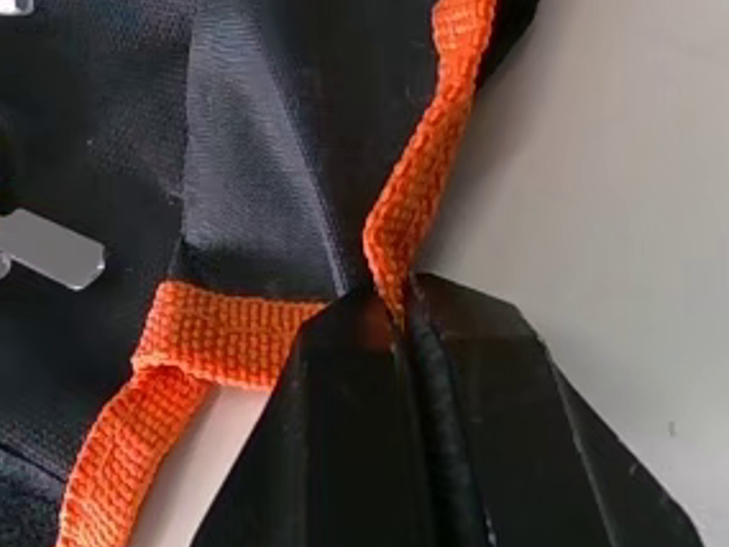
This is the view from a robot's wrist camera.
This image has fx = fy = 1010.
### Let me know the depth of point (83, 348). Measure in centimeters. Leave out the unit.
12.4

### Let me know the depth of point (277, 458). Measure in centimeters. Leave out the unit.
7.0

### Let me know the depth of point (466, 90). Measure in centimeters. Leave out the unit.
9.7

### Let me know the depth of point (548, 407). Measure in centimeters. Leave out the unit.
7.7

### Let me know the depth of point (354, 287). Measure in centimeters. Leave out the unit.
9.9

### Let me know the depth of point (85, 103). Measure in centimeters. Leave out the unit.
13.4

### Estimate depth: point (203, 313). Measure in centimeters. Leave out the unit.
10.8

